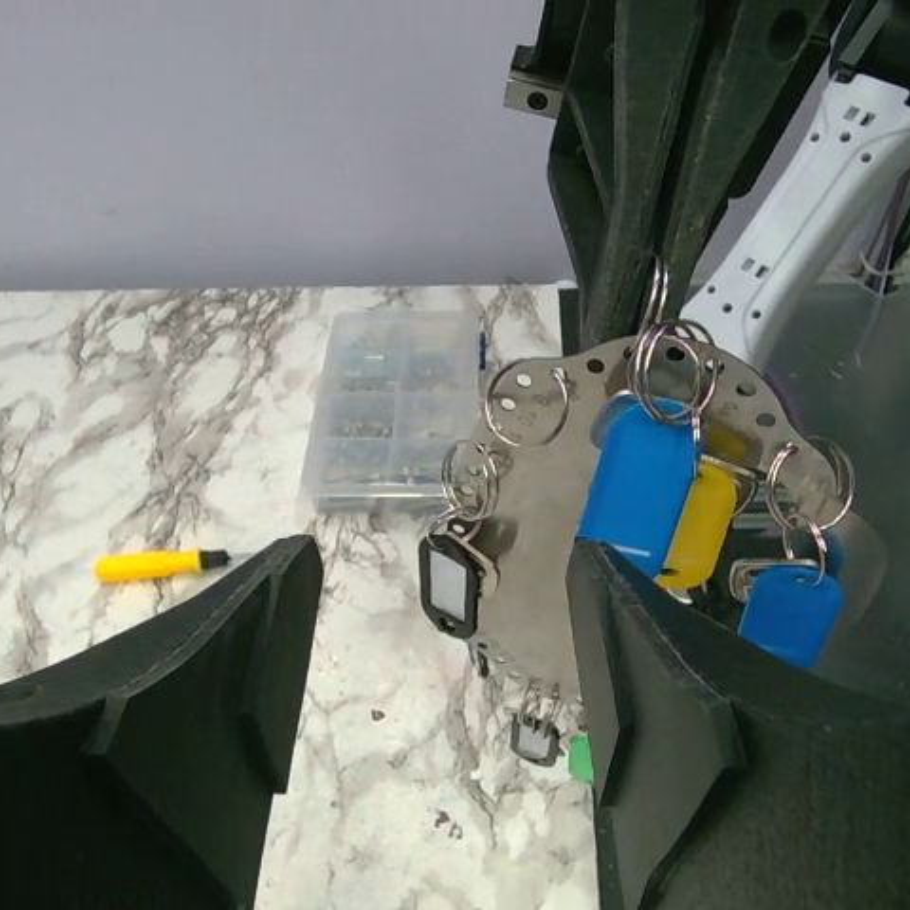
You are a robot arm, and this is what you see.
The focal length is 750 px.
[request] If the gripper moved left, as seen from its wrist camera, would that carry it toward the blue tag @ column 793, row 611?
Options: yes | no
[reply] no
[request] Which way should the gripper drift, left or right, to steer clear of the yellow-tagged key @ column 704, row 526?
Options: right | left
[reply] left
